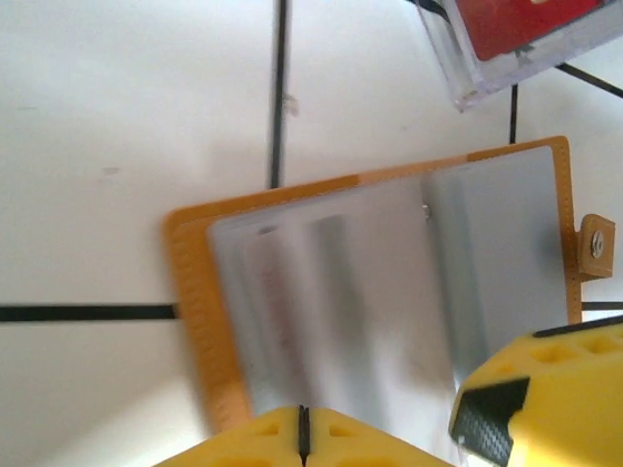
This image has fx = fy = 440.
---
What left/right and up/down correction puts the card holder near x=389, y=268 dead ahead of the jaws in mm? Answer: 27 millimetres right and 12 millimetres up
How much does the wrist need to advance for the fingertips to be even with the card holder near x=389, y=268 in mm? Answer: Around 55 millimetres
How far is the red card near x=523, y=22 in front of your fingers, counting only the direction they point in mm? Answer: Around 81 millimetres
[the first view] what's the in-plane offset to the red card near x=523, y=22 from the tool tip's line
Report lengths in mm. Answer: 65 millimetres right and 80 millimetres up
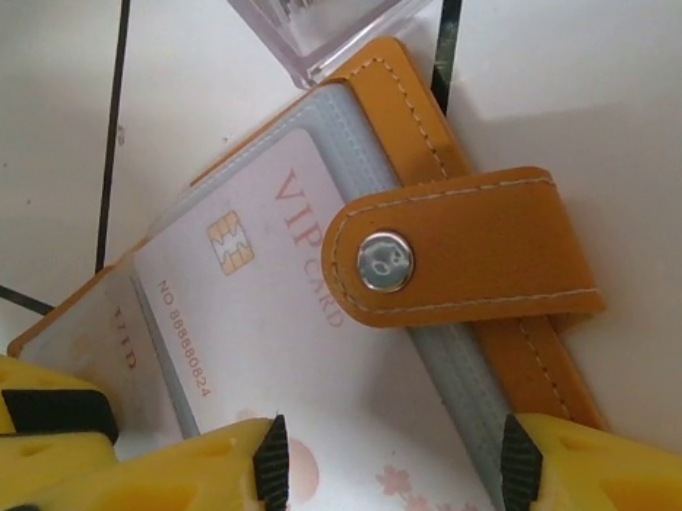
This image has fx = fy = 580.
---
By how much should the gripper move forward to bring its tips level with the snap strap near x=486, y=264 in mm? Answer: Around 6 millimetres
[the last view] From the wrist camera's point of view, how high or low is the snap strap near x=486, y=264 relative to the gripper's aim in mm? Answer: 30 millimetres up
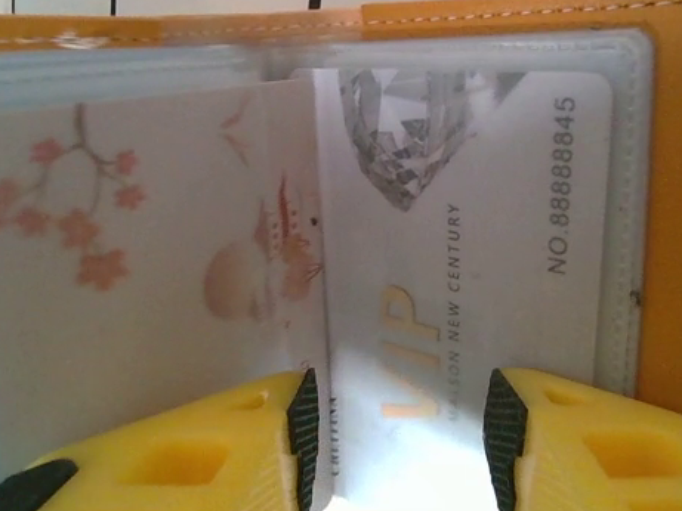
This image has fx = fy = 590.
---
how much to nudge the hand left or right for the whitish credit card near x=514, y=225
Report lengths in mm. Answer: 16 millimetres right
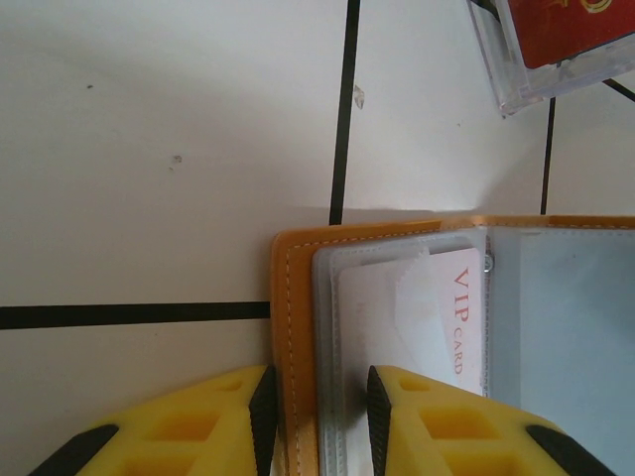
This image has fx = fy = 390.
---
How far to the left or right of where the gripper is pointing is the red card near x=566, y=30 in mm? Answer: 75 millimetres right
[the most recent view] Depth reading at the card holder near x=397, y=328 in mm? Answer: Around 100 millimetres
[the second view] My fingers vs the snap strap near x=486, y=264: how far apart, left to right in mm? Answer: 13 millimetres right
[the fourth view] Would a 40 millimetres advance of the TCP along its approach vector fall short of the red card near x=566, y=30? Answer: Yes
